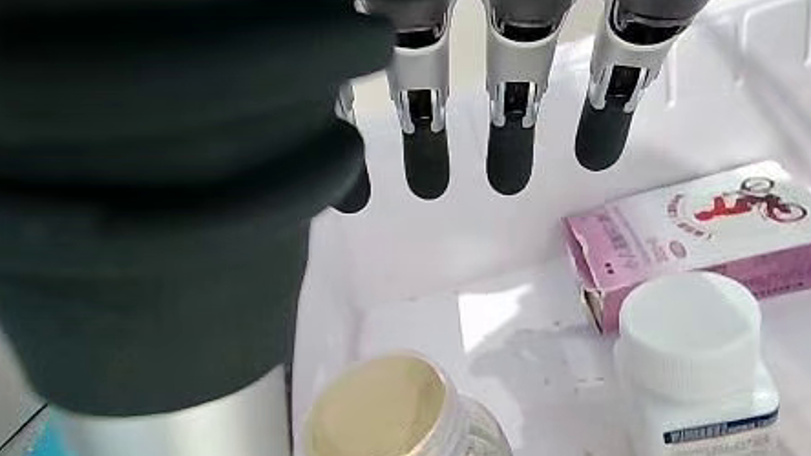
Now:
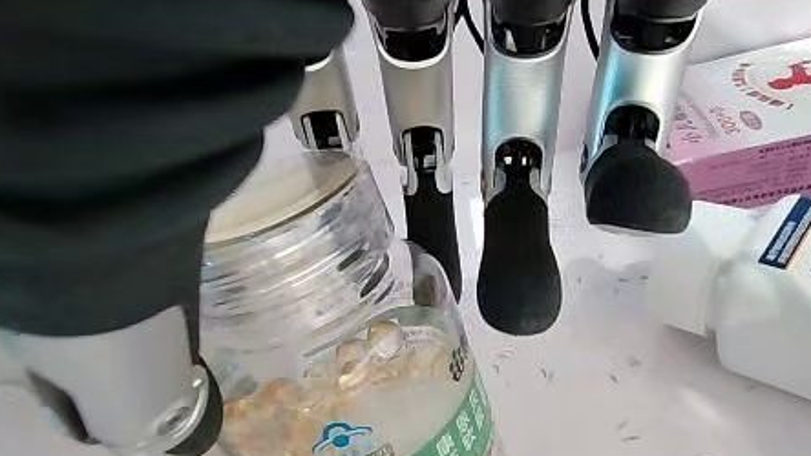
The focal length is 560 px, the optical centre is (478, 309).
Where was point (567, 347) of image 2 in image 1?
[536, 440]
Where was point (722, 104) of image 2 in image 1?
[656, 235]
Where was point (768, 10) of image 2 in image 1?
[694, 152]
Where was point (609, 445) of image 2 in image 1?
out of view
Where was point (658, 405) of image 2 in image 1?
out of view
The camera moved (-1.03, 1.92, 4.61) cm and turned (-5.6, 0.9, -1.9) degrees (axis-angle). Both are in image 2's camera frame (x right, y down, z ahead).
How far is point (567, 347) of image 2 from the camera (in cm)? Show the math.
In image 1: (536, 440)
Lens distortion: small
Corrected for the turn = (536, 440) rotated by (5.6, -0.9, 1.9) degrees = (523, 385)
Parallax in x = 523 - 567 = -44 px
Pixels from centre = 523 - 478 = 45 px
Depth = (focal length * move right - pixels from centre * move ahead) / parallax = (560 * (-1.03) - 45 * 4.61) / (-44) = (-576.8 - 207.45) / (-44) = -784.25 / (-44) = 17.8 cm
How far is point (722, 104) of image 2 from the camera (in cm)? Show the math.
In image 1: (656, 235)
Lens distortion: small
Corrected for the turn = (656, 235) rotated by (5.6, -0.9, 1.9) degrees = (653, 185)
Parallax in y = 185 - 104 = 81 px
Pixels from centre = 185 - 309 = -124 px
Depth = (focal length * move down - pixels from centre * move ahead) / parallax = (560 * 1.92 - (-124) * 4.61) / 81 = (1075.2 - (-571.64)) / 81 = 1646.84 / 81 = 20.3 cm
